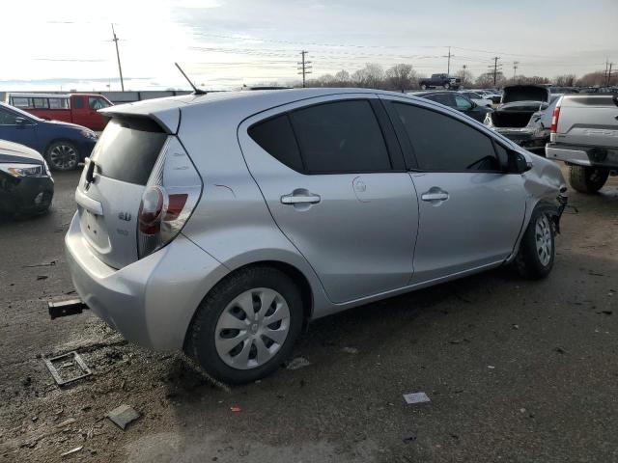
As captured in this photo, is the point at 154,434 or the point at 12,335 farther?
the point at 12,335

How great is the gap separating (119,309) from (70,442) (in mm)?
689

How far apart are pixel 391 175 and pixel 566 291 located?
7.02 ft

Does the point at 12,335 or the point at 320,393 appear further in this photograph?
the point at 12,335

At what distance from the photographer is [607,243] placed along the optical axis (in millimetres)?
5977

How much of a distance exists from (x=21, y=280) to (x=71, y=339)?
1.59 meters

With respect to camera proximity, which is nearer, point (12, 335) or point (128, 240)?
point (128, 240)

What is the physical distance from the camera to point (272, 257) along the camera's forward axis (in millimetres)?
2916

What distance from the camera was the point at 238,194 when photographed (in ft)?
9.30

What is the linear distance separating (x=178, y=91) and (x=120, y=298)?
36.9m

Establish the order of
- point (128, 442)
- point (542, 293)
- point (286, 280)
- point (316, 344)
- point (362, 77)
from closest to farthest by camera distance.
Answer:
point (128, 442) < point (286, 280) < point (316, 344) < point (542, 293) < point (362, 77)

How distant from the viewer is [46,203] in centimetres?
748

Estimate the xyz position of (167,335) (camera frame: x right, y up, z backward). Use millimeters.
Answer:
(-742, -544, -2740)

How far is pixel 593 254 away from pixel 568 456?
12.1 feet

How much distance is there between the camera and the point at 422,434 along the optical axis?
263 cm

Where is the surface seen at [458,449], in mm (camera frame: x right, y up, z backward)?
(719, -1049, -2518)

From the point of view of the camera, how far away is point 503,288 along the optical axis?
458 centimetres

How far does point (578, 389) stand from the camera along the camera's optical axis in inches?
119

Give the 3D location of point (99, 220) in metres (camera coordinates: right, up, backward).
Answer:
(-1.25, 0.07, -3.11)

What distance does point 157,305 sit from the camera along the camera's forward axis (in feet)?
8.69

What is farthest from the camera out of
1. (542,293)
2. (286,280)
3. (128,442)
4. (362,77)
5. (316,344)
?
(362,77)

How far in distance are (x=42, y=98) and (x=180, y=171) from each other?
18.2 metres

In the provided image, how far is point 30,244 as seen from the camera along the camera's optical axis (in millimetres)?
6133
